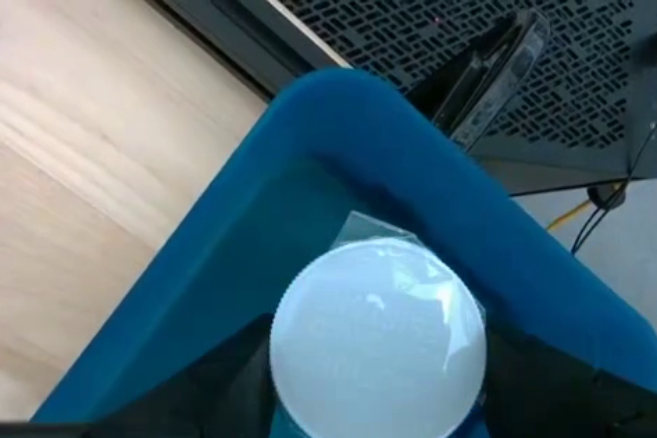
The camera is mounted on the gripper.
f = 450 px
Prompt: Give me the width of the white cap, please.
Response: Maybe 4.6 centimeters.

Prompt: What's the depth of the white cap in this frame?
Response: Looks like 9.2 centimeters.

